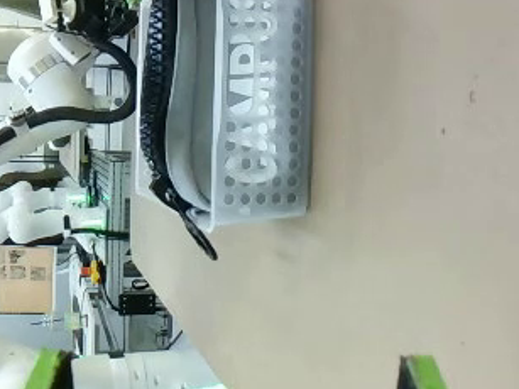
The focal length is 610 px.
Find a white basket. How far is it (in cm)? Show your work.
Pixel: (239, 127)
Edge pixels: (174, 74), (311, 77)
Size in pixels = √((311 − 174)² + (77 − 74)²) = 137 px
Real size ≈ 9.9 cm
Depth = focal length × real size ÷ size in pixels = 610 × 9.9 ÷ 137 = 44.1 cm
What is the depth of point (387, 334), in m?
0.329
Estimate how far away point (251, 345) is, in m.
0.535
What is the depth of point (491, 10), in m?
0.250
